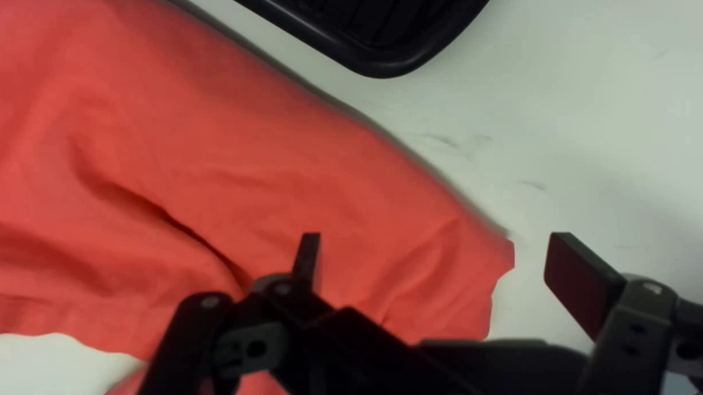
What is the Euclidean distance between the shirt at [240, 143] and the spot at [28, 259]?
Answer: 151mm.
Estimate, in the real 3D scene, the distance from the spot at [319, 321] to the spot at [393, 25].
Answer: 184mm.
Which is further off, the spot at [332, 280] or the shirt at [240, 143]?
Answer: The spot at [332, 280].
For this image, determine the depth of the spot at [652, 67].
Answer: 251mm.
The spot at [28, 259] — depth?
Answer: 255mm.
